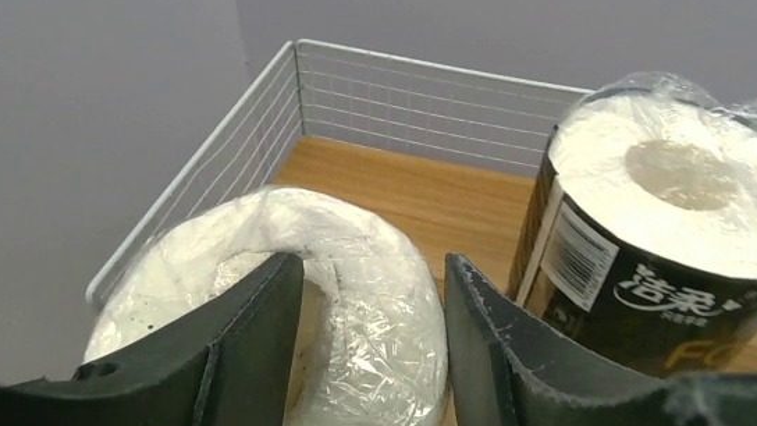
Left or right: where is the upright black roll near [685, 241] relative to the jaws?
To reach the upright black roll near [685, 241], the hand has to go right.
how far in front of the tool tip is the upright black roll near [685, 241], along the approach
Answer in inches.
For the fingertips to be even with the upright black roll near [685, 241], the arm must advance 0.6 in.
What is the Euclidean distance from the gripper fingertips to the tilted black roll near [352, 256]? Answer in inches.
The gap from the gripper tips to the tilted black roll near [352, 256] is around 0.3 in.
